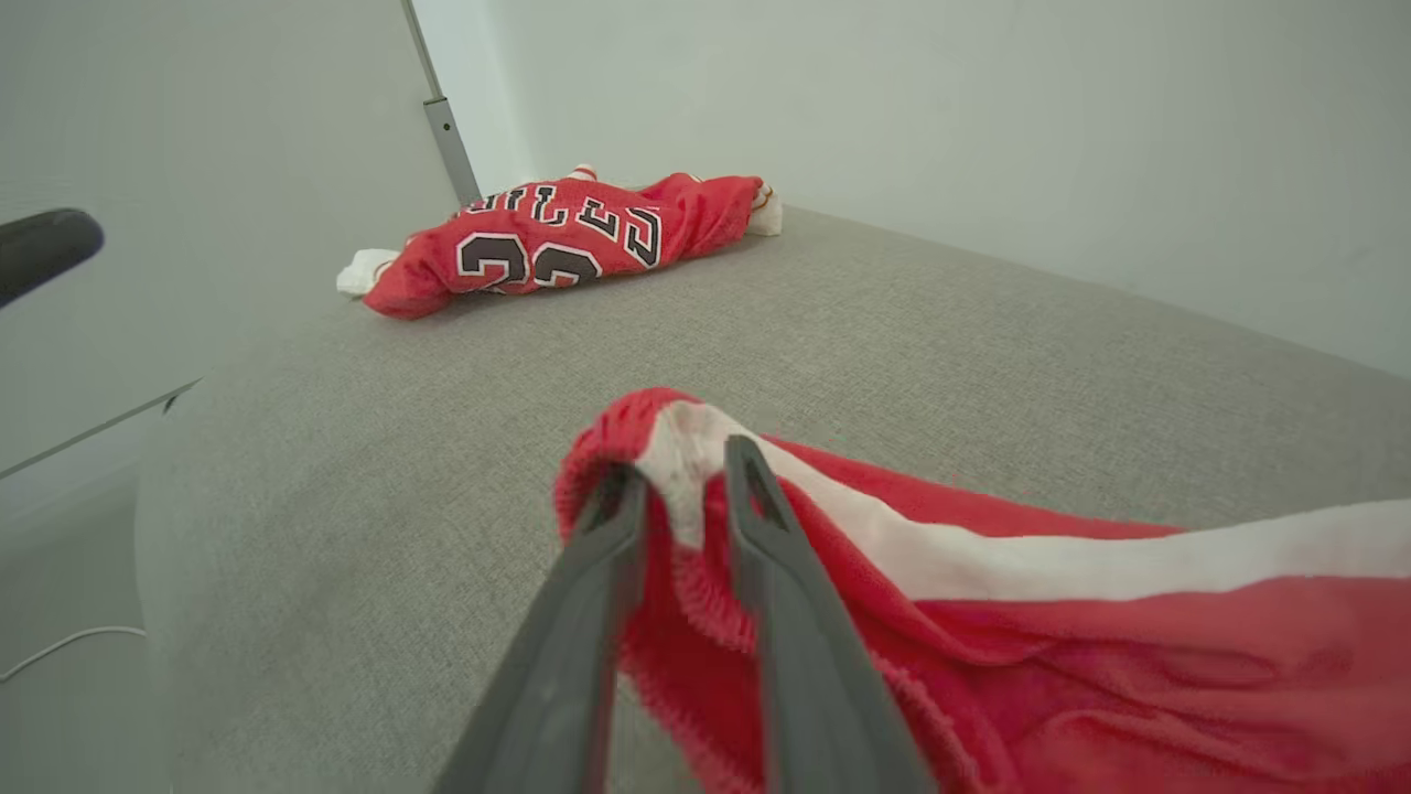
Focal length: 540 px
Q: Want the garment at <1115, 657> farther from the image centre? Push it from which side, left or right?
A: left
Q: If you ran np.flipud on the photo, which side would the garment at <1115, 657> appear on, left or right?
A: right
